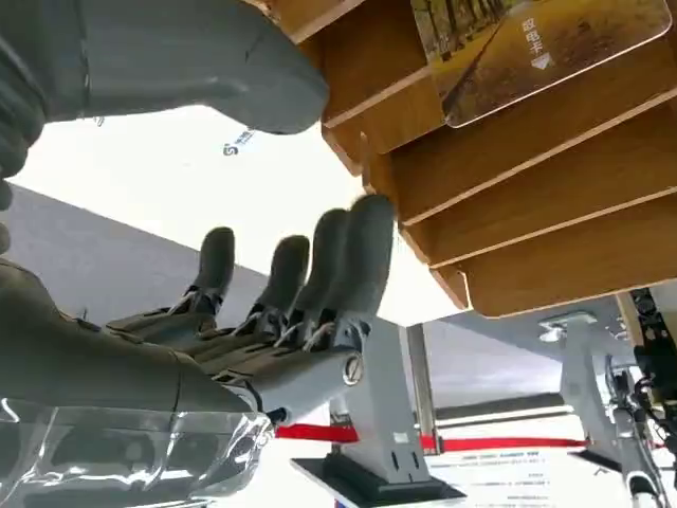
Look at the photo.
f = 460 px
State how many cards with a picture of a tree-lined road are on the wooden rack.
One
I want to know how far pixel column 550, row 124 is from pixel column 482, row 49. In mm, please. Digits only.
43
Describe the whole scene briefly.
Grey robotic fingers and a thumb fill the left side of the view, with clear plastic wrapped around part of the hand. At the upper right is a brown wooden rack of slanted slots with a card showing a tree-lined road. Behind them are a white surface, grey stands, a red strip and a panel with printed text.
Given the card near column 538, row 48 and pixel column 381, row 450, return the one farther from the camera.
pixel column 381, row 450
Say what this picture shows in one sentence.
A grey robotic hand is reaching out beside a brown wooden rack with a printed card on it, over a bright white surface.
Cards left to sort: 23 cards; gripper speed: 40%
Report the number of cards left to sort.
23 cards
